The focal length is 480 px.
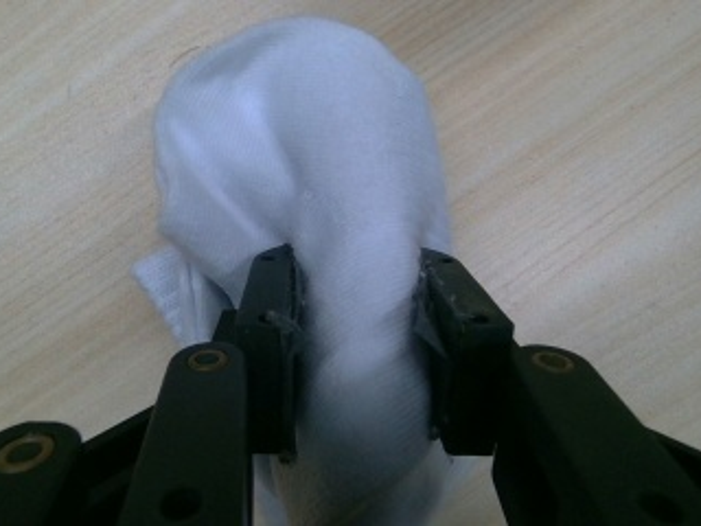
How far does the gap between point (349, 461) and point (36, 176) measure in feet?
0.35

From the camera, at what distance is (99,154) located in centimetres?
12.2

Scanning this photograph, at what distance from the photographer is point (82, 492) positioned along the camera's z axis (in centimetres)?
5.8

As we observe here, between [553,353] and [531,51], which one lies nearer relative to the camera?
[553,353]

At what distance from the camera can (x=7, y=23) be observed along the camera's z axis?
120mm

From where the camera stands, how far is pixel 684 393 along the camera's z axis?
14.0cm

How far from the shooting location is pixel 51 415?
0.395 ft

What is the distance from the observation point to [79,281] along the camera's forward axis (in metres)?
0.12

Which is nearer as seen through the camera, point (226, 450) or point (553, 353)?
point (226, 450)

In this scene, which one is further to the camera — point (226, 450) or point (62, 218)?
point (62, 218)

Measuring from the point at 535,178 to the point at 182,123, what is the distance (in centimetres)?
9.4

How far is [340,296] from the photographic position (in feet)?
0.31

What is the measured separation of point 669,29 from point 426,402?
129 millimetres

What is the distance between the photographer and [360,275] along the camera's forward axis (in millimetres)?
95

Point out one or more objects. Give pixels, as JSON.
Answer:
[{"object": "rolled white sock", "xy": [309, 165]}]

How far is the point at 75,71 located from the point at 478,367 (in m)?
0.12

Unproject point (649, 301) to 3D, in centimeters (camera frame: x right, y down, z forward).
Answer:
(8.3, 1.1, 13.9)

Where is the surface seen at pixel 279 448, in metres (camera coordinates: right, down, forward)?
(-0.012, 0.032, 0.080)
